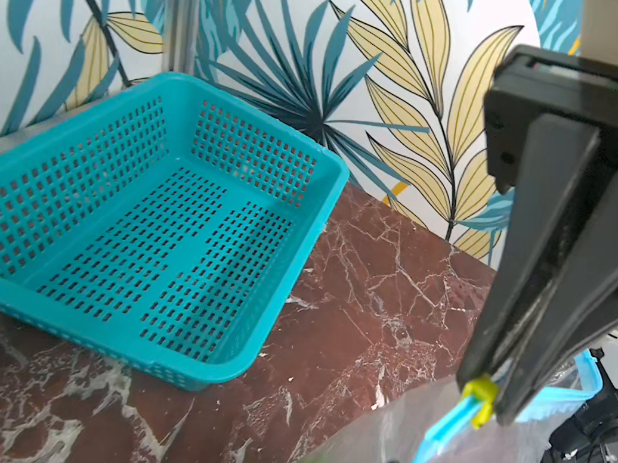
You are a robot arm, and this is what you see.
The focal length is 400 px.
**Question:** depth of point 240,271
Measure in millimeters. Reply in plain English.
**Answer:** From the lens, point 240,271 is about 530 mm away.

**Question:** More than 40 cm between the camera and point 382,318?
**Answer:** yes

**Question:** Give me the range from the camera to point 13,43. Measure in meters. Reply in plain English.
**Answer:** Point 13,43 sits 0.566 m from the camera.

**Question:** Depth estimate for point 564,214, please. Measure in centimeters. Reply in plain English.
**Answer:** From where the picture was taken, point 564,214 is about 10.1 cm away.

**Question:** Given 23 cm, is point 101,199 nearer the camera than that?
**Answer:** no

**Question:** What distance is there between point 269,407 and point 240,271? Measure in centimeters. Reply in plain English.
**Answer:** The distance separating point 269,407 and point 240,271 is roughly 16.5 cm.

